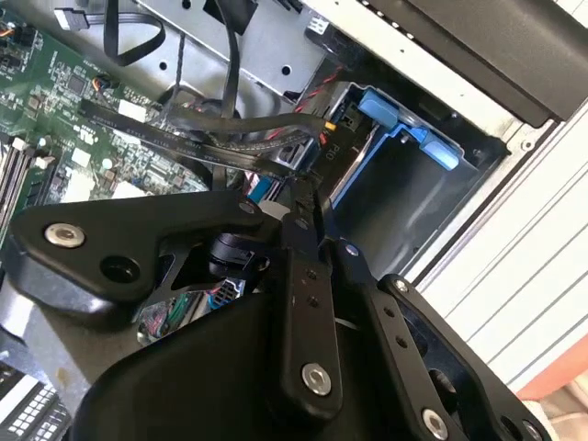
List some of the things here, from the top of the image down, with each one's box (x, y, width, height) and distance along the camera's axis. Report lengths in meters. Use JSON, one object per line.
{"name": "green circuit board", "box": [0, 11, 207, 231], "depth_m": 0.299}
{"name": "blue drive bracket", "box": [358, 89, 103, 82], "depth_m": 0.144}

